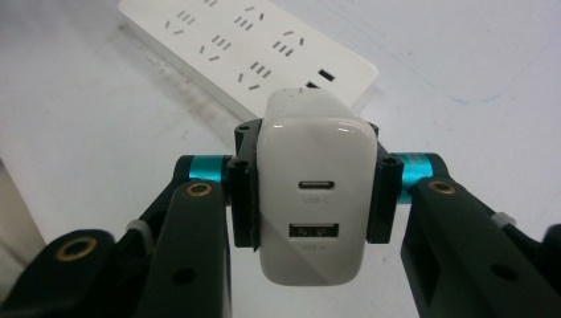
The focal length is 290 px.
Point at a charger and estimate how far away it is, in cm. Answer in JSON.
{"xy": [311, 199], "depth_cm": 8.6}
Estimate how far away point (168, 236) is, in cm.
6.0
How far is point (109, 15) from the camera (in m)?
0.284
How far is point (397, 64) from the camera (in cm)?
24.4
